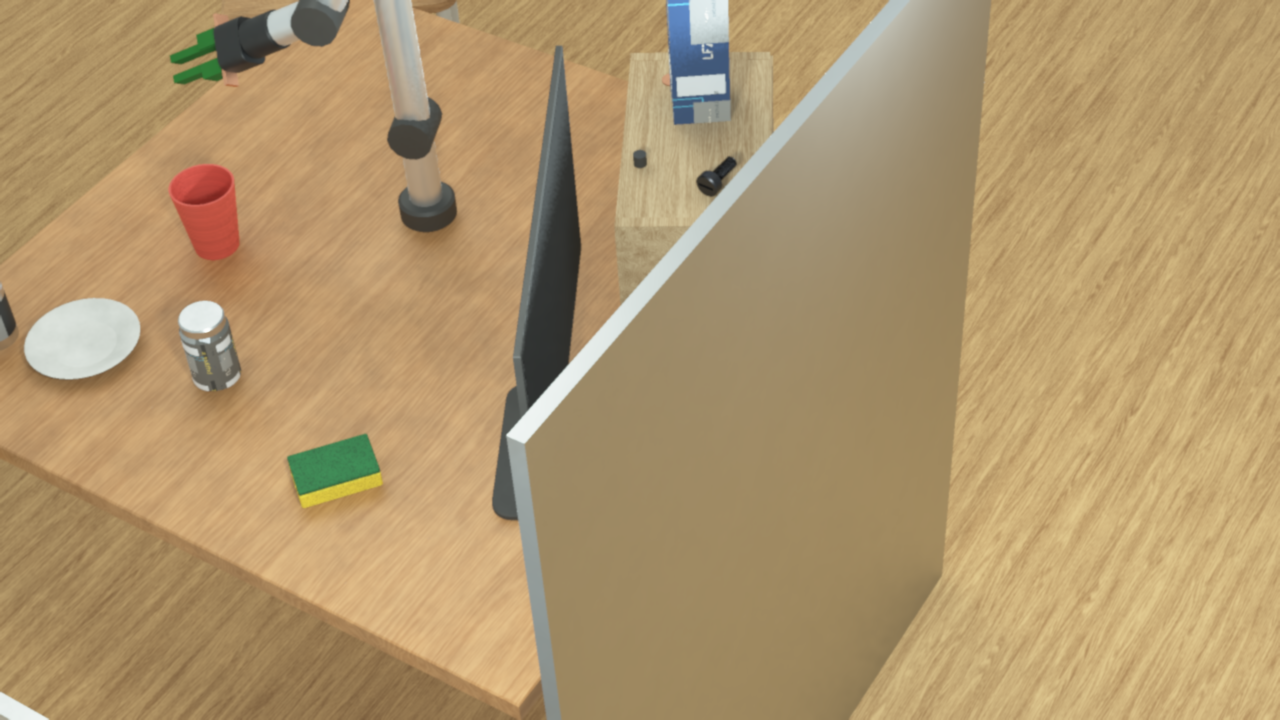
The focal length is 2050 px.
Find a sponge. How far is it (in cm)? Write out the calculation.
Pixel: (334, 470)
Edges: (294, 482), (375, 458)
Size in the image = √((375 - 294)² + (482 - 458)²) = 84 px
Actual size ≈ 9.9 cm
Distance = focal length × actual size / size in the image = 2050 × 9.9 / 84 = 241.6 cm
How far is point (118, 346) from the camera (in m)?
2.656
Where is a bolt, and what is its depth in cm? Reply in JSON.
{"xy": [715, 177], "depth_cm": 243.8}
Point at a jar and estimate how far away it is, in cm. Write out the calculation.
Pixel: (209, 346)
Edges: (197, 302), (220, 389)
Size in the image = √((220 - 197)² + (389 - 302)²) = 90 px
Actual size ≈ 11.6 cm
Distance = focal length × actual size / size in the image = 2050 × 11.6 / 90 = 264.2 cm
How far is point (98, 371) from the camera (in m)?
2.614
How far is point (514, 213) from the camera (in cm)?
281.4
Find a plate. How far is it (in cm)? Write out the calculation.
Pixel: (82, 338)
Edges: (26, 357), (137, 320)
Size in the image = √((137 - 26)² + (357 - 320)²) = 117 px
Actual size ≈ 14.7 cm
Distance = focal length × actual size / size in the image = 2050 × 14.7 / 117 = 257.6 cm
